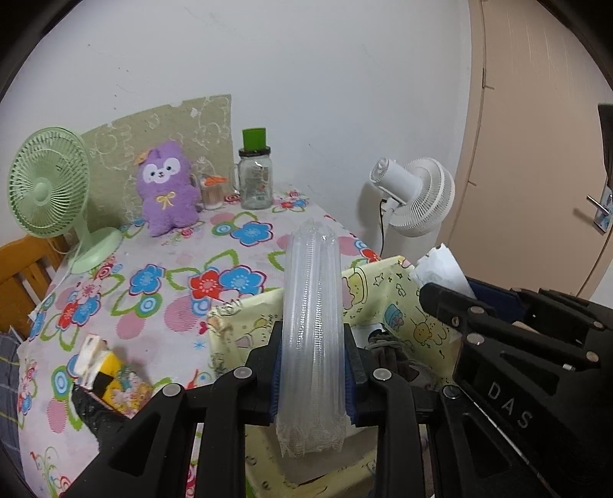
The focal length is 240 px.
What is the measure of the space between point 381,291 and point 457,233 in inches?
43.34

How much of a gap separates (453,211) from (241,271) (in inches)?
45.08

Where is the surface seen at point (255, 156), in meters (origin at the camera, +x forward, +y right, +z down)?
(0.453, -0.114, -0.236)

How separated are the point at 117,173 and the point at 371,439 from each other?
0.714 metres

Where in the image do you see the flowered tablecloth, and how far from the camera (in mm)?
[161, 276], 339 mm

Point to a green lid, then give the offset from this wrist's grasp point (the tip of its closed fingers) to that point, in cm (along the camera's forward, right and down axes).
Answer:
[254,138], offset (30.5, -11.5, -30.7)

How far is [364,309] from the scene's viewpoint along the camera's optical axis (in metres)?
0.243

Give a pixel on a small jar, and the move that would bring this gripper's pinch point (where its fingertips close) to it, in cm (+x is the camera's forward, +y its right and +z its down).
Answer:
(213, 192), offset (37.8, -22.9, -21.6)

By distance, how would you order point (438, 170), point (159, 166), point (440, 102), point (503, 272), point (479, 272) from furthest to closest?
point (479, 272), point (503, 272), point (440, 102), point (438, 170), point (159, 166)

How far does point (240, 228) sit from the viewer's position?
0.458 m

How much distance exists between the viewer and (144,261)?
0.370 m

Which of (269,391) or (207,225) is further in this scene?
(207,225)

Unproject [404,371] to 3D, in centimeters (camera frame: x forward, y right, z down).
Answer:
(18.7, 8.6, 9.3)

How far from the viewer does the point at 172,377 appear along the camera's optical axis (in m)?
0.211

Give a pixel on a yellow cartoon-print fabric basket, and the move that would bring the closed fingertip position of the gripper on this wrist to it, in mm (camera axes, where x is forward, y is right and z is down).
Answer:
(387, 295), offset (118, 86, -5)

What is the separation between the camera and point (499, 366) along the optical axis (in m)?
0.047

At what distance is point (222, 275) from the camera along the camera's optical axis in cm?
34.8

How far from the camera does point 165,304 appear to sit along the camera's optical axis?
293 millimetres

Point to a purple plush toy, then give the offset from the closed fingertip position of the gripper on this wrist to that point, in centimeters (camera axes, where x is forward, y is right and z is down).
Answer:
(167, 192), offset (28.4, -30.0, -19.5)

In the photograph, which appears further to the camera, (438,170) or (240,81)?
(438,170)

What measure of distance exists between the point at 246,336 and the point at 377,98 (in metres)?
0.805

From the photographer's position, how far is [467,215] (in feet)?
3.178

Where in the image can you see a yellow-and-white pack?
(104,372)
